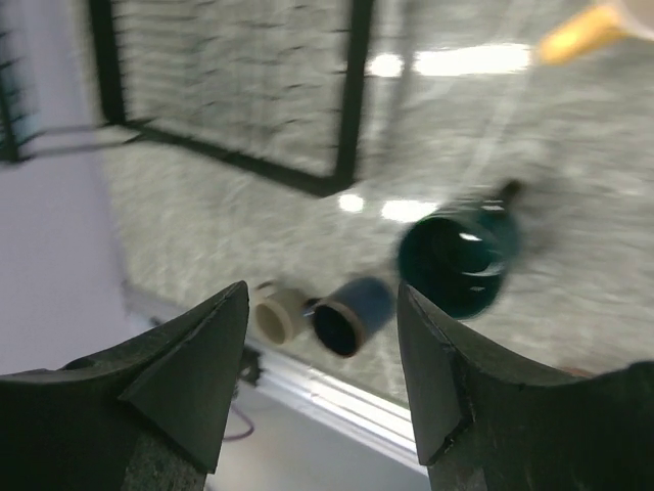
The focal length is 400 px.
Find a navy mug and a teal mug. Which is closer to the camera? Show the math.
Navy mug: at (360, 297), depth ≈ 41.4 cm
Teal mug: at (457, 255), depth ≈ 36.8 cm
Depths: 36.8 < 41.4
Closer: teal mug
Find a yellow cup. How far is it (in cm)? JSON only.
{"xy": [605, 23], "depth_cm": 20.3}
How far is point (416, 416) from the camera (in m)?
0.108
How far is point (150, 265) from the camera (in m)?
0.744
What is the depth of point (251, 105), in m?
0.461
